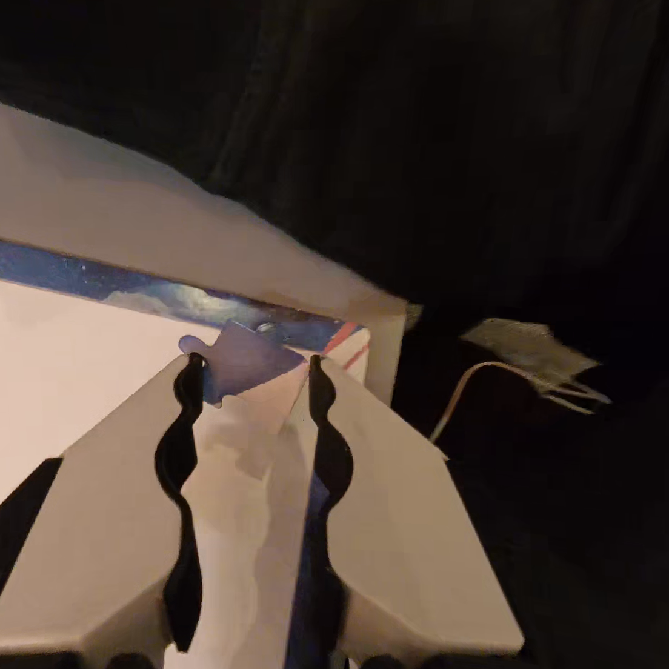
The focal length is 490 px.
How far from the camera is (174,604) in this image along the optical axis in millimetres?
62

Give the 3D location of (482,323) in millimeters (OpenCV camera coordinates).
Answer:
(89, -3, 328)

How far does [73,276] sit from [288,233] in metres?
0.080

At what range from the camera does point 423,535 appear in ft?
0.254

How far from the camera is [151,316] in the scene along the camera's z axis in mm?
175

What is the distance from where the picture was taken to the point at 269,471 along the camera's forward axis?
169 mm

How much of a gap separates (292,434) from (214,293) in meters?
0.061

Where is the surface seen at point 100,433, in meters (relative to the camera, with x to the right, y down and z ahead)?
(-0.049, 0.020, 0.093)

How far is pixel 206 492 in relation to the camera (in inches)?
6.29

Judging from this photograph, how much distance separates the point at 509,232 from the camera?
20.3 centimetres

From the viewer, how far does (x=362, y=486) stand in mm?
87

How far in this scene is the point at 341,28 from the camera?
14.4 cm

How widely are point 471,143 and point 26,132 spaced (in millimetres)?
162

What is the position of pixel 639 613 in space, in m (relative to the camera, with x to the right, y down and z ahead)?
(0.087, 0.082, 0.146)

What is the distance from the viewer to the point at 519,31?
0.561 feet
